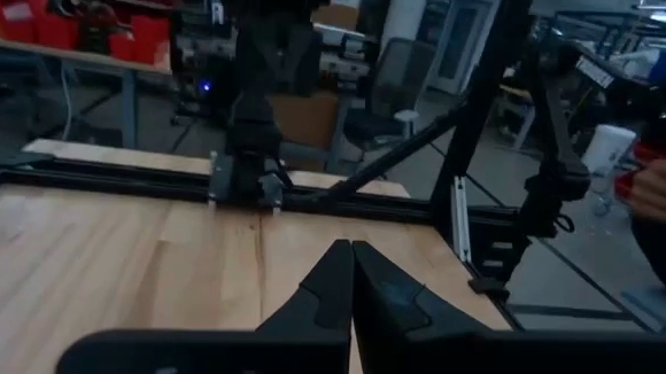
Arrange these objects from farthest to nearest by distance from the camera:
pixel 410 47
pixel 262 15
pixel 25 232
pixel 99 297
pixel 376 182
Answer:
pixel 410 47 → pixel 376 182 → pixel 25 232 → pixel 99 297 → pixel 262 15

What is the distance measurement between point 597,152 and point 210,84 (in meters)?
5.468

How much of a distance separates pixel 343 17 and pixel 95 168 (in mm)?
2086

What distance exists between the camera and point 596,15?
189.92 inches

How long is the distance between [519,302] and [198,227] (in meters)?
2.114

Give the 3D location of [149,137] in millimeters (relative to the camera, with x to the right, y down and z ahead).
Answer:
(-1392, -380, 2787)

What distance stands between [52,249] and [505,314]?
0.606 m

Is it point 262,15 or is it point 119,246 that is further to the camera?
point 119,246

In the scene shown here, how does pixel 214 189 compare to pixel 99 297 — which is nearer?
pixel 99 297

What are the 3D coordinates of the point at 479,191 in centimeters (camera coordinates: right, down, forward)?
(134.7, 3.8, 345.6)

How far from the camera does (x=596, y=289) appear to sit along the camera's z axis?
2327 mm

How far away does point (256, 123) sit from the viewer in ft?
1.900

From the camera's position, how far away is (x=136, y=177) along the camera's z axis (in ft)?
2.047

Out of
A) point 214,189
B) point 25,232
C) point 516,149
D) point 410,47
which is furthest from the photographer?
point 516,149

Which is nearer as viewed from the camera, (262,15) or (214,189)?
(262,15)

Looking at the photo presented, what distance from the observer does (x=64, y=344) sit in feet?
1.096

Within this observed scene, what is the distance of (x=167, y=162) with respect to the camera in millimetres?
722

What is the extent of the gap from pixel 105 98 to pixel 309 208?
330.2 centimetres

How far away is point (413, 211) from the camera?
732mm

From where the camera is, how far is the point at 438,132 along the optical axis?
65.8 cm

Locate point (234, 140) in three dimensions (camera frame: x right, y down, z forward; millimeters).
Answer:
(-153, -72, 576)

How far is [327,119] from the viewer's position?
7.881 ft

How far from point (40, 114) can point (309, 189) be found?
314.7 centimetres
